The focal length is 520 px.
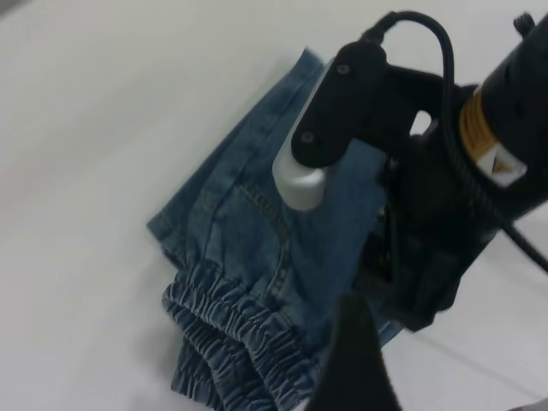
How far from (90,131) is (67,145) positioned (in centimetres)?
2.2

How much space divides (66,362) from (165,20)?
0.307 meters

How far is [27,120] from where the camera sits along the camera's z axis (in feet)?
1.458

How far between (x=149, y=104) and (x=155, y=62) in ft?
0.135

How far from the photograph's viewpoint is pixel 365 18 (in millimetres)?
501

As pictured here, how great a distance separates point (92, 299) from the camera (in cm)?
41.2

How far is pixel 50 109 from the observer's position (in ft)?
1.476

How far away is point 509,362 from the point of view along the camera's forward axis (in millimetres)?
433

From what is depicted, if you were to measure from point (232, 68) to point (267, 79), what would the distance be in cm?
3.3

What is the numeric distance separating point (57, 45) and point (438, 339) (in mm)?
415

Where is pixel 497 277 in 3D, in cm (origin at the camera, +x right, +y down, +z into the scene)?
(18.6, 5.7, 45.2)

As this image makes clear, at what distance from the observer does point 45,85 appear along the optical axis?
1.496 ft

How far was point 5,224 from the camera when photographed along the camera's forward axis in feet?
1.377

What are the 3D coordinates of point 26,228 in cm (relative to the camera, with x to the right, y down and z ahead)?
(-20.2, 1.3, 42.1)

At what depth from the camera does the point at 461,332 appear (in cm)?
44.0

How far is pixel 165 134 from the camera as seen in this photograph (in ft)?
1.488

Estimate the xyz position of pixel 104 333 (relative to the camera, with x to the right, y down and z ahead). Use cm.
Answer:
(-13.5, 9.4, 40.6)

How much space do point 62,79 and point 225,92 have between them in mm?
140
